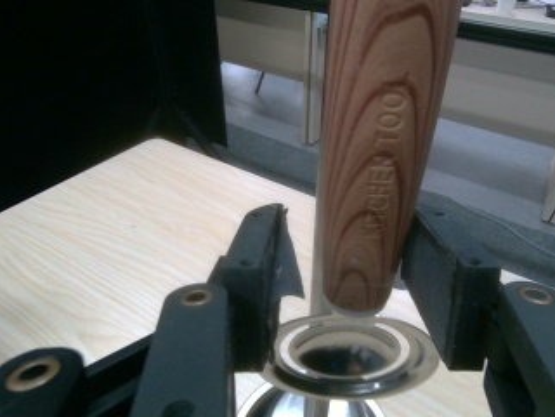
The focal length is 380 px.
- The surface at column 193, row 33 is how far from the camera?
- It's about 1.321 meters away.
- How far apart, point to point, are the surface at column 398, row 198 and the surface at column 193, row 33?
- Just about 1.409 meters.
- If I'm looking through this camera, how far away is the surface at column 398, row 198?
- The surface at column 398, row 198 sits about 0.085 meters away.
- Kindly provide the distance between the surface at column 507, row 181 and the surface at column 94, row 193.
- 1.911 meters or so.
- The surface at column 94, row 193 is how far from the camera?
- It's roughly 0.621 meters from the lens.
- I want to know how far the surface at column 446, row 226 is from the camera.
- The camera is 0.085 meters from the surface at column 446, row 226.
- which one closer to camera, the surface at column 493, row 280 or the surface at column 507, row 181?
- Going with the surface at column 493, row 280.
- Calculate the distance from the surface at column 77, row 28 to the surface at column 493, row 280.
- My estimate is 1.286 meters.
